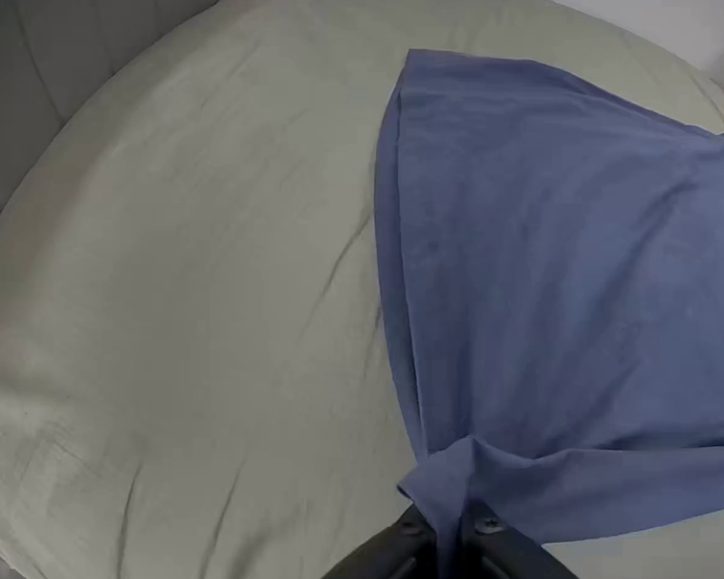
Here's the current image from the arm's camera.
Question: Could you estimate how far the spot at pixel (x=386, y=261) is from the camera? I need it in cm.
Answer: Roughly 19.9cm.

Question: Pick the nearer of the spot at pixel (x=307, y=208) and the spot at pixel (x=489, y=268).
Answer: The spot at pixel (x=489, y=268) is in front.

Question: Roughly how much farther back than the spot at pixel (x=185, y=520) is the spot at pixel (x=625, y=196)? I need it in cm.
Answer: The spot at pixel (x=625, y=196) is farther by 7.1cm.

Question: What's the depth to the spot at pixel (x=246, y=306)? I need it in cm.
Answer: It's roughly 19.1cm from the lens.

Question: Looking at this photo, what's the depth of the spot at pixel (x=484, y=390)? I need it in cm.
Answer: Maybe 15.4cm.

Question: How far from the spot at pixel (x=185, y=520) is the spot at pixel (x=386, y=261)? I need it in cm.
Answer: Somewhere around 17.5cm.

